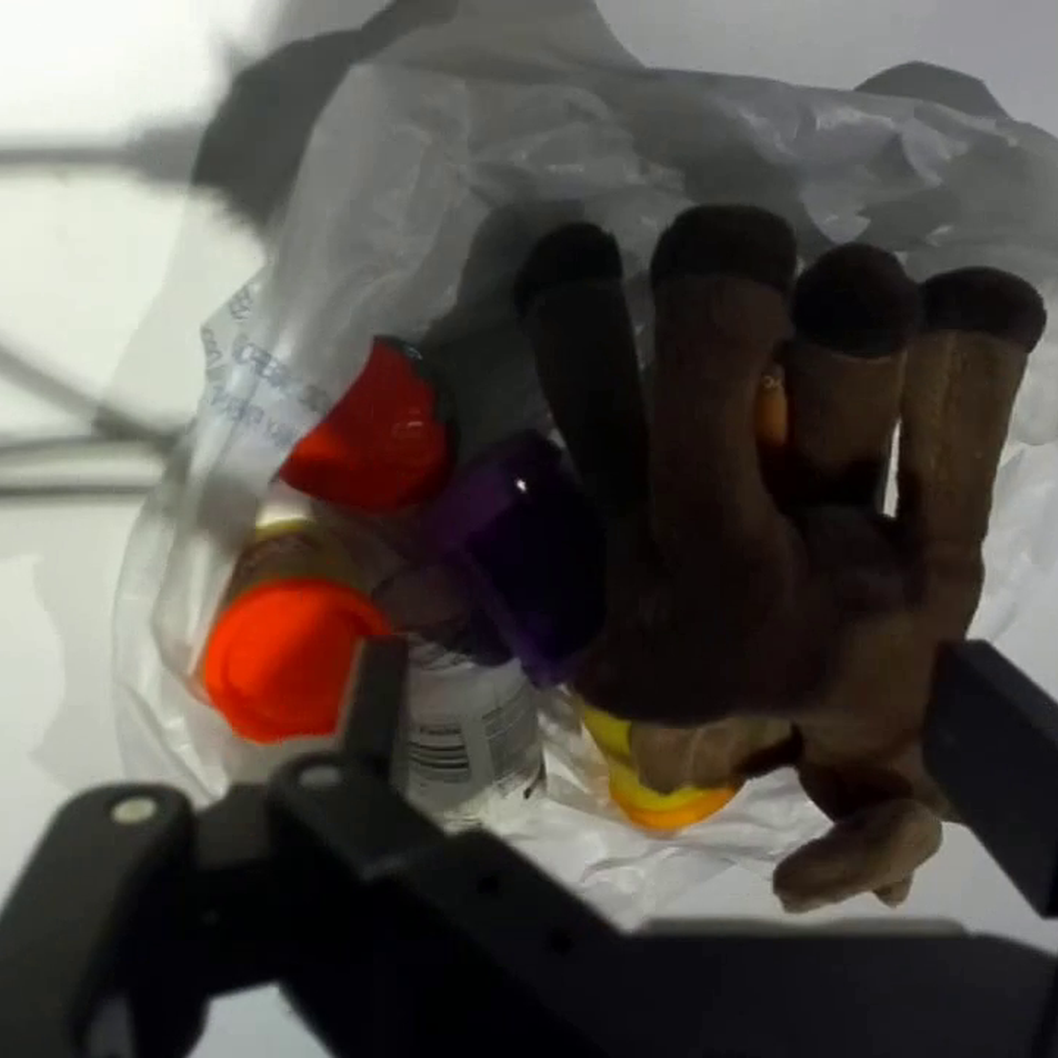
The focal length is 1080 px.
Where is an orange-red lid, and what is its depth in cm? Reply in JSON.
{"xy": [294, 626], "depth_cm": 27.9}
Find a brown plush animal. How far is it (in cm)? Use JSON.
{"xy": [791, 600], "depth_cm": 22.9}
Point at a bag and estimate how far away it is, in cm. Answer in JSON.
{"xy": [497, 134], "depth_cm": 25.2}
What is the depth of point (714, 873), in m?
0.399
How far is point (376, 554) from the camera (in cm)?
29.1
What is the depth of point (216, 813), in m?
0.120
